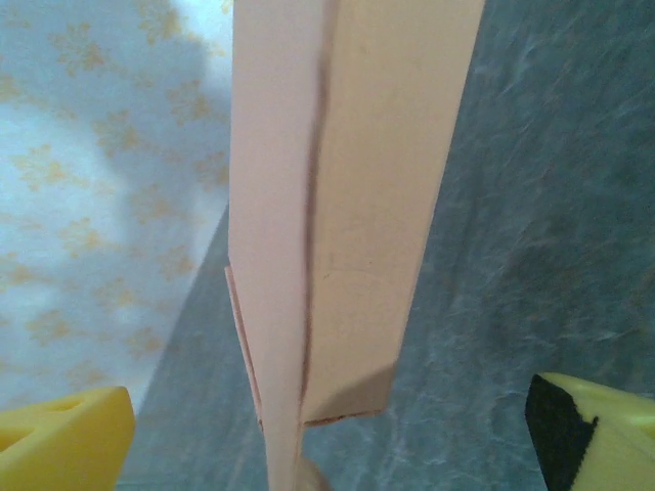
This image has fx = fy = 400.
**Question:** How far is the surface at (97, 137) from me, looking through this camera (centimeters)?
**Answer:** Around 47.7 centimeters

**Question:** Between the surface at (564, 234) and the surface at (343, 464), what's the distance (centimeters)?
**Answer:** Around 18.3 centimeters

**Question:** In terms of distance from the camera, does the surface at (441, 435) exceed the surface at (140, 336)?
**Answer:** No

**Question:** Order the surface at (180, 455) and the surface at (564, 234) by distance to the camera: which is closest?
**Answer:** The surface at (564, 234)

**Question:** Is the surface at (202, 404) nearer to the point the photo was taken from than the surface at (343, 464)?
**Answer:** No

**Question:** Can you measure the surface at (441, 435) to the surface at (97, 137) (centimeters)?
**Answer:** Around 48.5 centimeters

